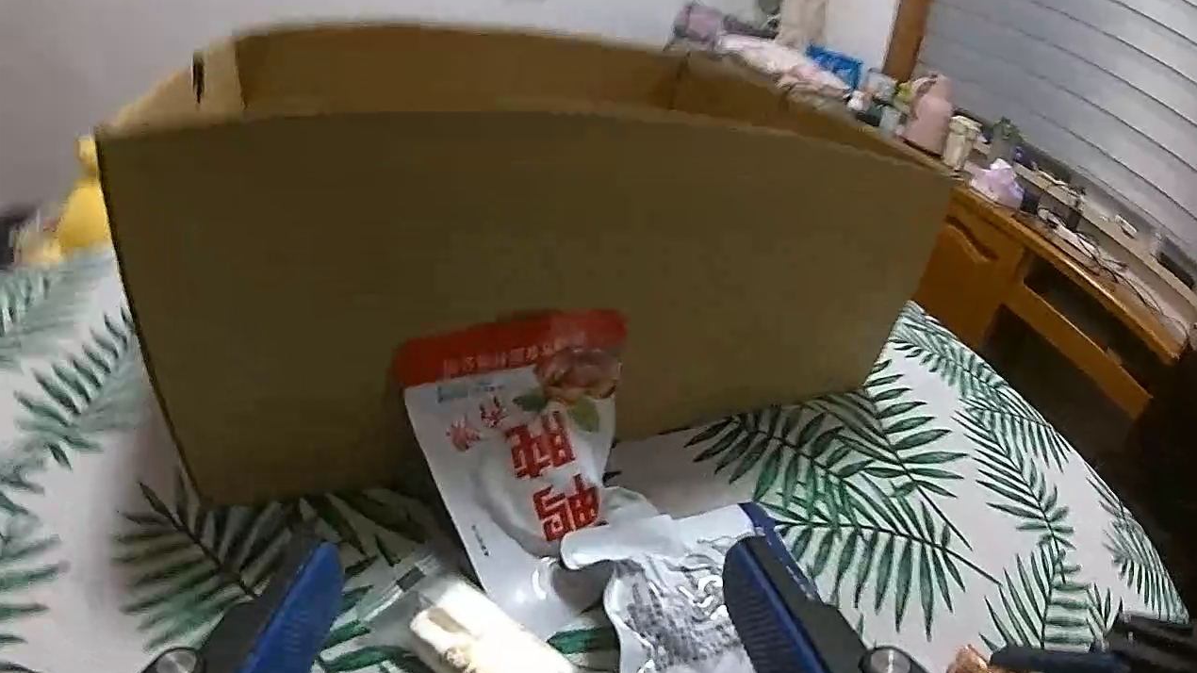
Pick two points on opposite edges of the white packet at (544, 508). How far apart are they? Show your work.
Physical size ≈ 8.9 cm
Edges: (503, 321), (569, 621)
Size in pixels = √((569 − 503)² + (621 − 321)²) = 307 px
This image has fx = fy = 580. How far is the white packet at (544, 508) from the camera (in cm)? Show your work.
Distance from the camera = focal length × physical size / size in pixels = 580 × 8.9 / 307 = 16.8 cm
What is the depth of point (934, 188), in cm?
18.9
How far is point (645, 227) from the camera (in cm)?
15.3
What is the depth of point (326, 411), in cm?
15.7
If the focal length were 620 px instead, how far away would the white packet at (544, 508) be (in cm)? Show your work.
Distance from the camera = focal length × physical size / size in pixels = 620 × 8.9 / 307 = 18.0 cm
